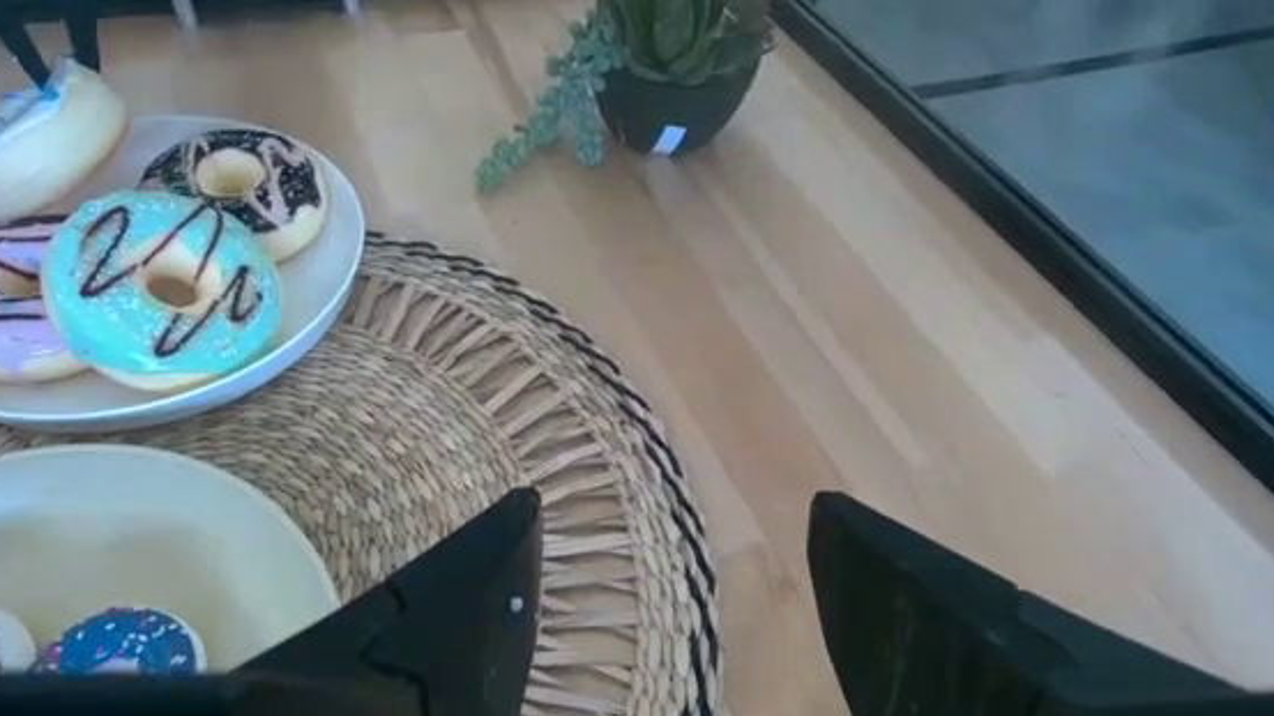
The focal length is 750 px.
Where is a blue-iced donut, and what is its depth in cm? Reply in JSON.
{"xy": [160, 284], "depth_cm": 28.8}
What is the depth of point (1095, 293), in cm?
40.2
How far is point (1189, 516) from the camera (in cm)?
33.4
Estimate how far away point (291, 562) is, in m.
0.25
